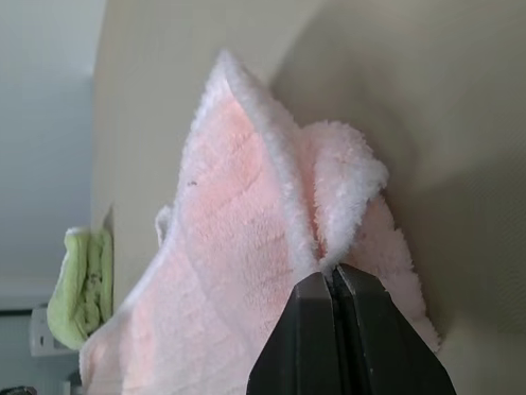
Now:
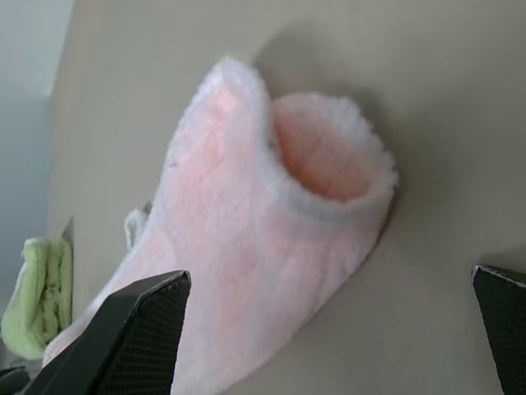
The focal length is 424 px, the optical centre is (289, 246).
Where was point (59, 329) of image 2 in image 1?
[101, 321]
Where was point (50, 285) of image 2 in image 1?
[91, 275]
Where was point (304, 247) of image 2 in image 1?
moved
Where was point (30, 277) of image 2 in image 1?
[71, 268]
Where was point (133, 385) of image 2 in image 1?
on the gripper
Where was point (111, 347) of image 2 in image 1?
on the gripper
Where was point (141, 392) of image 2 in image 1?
on the gripper
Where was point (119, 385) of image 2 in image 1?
on the gripper
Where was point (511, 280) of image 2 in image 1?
on the gripper
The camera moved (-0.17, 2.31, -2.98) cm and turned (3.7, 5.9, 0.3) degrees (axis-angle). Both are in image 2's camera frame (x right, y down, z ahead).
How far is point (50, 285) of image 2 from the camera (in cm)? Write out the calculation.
Same point in image 1: (91, 275)
Lens distortion: small
With the camera's turn undone = (91, 275) rotated by (-3.7, -5.9, -0.3) degrees = (34, 306)
Parallax in y = 306 - 285 = 21 px
Pixels from centre = 306 - 246 = 60 px
Depth = (focal length * move down - pixels from centre * move ahead) / parallax = (424 * 2.31 - 60 * (-2.98)) / 21 = (979.44 - (-178.8)) / 21 = 1158.24 / 21 = 55.2 cm
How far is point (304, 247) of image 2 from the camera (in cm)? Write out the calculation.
Same point in image 1: it moved, so can't triangulate
Estimated depth ≈ 12.8 cm
